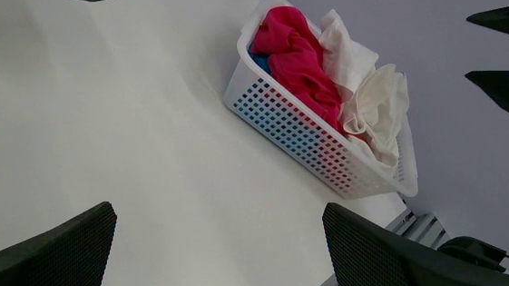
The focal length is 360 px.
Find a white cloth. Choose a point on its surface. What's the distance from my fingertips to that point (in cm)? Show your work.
Where the fingertips would meet: at (219, 213), depth ≈ 14.9 cm
White cloth: at (347, 62), depth ≈ 48.7 cm
Ahead = object depth - fingertip depth = 48.7 - 14.9 = 33.8 cm
Right of the fingertips ≈ 17.4 cm
Down from the fingertips ≈ -16.5 cm
Straight-line distance = √(ahead² + right² + down²) = √(33.8² + 17.4² + (-16.5)²) = 41.4 cm
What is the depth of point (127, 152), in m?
0.400
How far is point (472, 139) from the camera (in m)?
0.687
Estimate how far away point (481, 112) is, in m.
0.668
